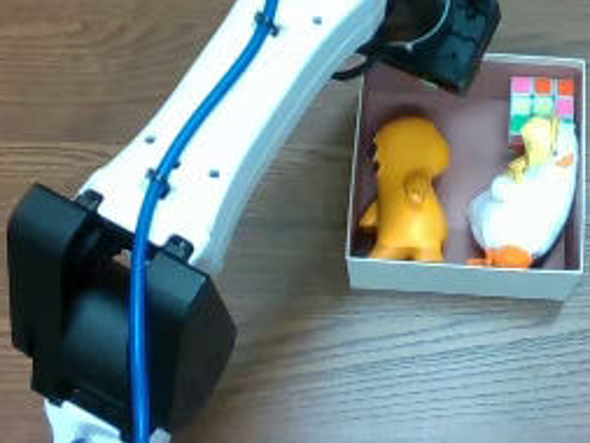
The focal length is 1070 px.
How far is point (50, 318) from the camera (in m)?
0.492
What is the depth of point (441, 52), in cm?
70.7
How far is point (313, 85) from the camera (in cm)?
53.4
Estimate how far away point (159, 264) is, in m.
0.457
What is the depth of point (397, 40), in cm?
68.7
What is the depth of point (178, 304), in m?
0.451
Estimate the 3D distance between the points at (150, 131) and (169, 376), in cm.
11.1
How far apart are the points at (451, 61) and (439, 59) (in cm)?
0.8
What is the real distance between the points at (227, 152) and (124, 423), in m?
0.147
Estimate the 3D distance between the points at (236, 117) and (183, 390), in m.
0.131
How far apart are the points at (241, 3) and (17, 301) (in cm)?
17.5
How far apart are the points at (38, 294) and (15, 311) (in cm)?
2.5
